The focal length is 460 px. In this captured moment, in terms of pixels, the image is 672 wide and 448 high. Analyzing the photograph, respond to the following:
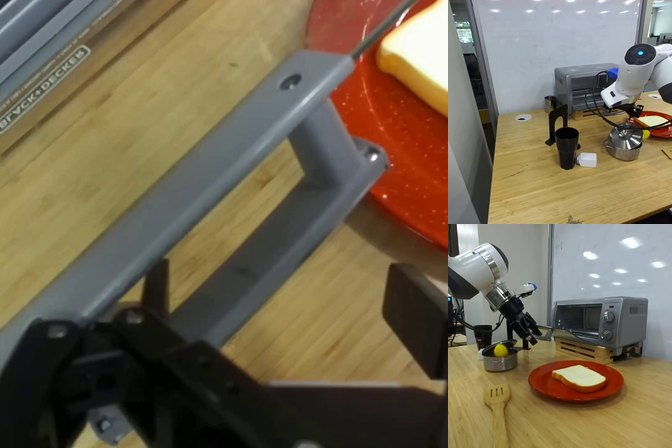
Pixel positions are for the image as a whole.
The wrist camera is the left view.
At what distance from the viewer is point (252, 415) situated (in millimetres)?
77

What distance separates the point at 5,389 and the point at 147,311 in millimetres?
40

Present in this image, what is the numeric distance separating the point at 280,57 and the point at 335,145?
0.580 ft

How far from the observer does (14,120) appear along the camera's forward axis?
0.32 m

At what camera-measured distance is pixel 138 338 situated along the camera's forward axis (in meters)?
0.11

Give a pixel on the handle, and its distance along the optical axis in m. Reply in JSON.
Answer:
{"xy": [281, 239], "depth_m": 0.168}

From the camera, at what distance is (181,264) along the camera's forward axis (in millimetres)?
282

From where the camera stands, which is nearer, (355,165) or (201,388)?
(201,388)

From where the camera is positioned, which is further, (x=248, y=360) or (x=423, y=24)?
(x=423, y=24)

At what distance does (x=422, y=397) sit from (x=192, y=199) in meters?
0.08

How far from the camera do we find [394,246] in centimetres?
27.1

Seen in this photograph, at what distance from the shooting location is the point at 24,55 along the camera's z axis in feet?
0.86

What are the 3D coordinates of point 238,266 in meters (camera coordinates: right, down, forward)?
(0.005, 0.015, 0.168)

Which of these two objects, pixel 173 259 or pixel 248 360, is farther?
pixel 173 259

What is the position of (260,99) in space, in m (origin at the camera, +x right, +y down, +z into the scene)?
(0.012, -0.040, 0.148)

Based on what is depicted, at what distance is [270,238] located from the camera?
171 mm

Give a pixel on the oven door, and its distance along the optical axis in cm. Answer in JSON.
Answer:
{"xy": [172, 203], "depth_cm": 13.8}

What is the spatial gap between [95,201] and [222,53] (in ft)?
0.45

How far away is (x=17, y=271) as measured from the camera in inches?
11.44
